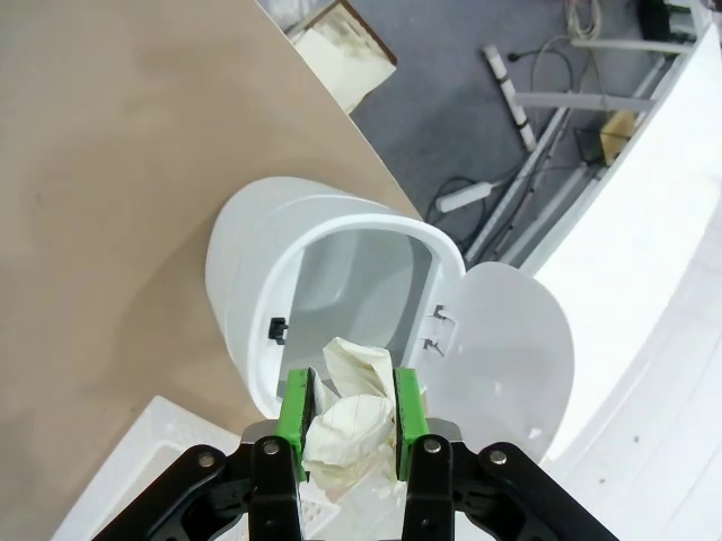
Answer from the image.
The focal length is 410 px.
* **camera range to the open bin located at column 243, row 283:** 199 mm.
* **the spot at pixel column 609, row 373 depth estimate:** 821 mm.
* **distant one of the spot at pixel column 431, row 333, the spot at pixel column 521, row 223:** The spot at pixel column 521, row 223.
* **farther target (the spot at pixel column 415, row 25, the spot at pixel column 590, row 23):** The spot at pixel column 590, row 23.
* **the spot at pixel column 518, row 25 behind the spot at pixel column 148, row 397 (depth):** 1104 mm.
